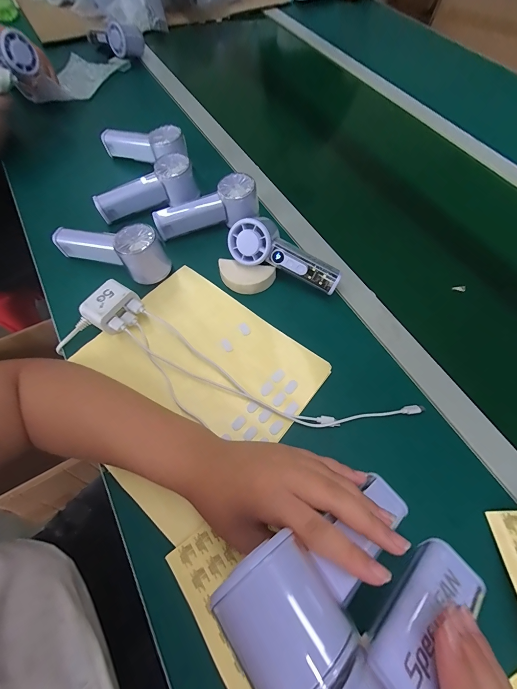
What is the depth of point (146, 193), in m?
0.427
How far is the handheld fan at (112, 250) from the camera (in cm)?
40.0
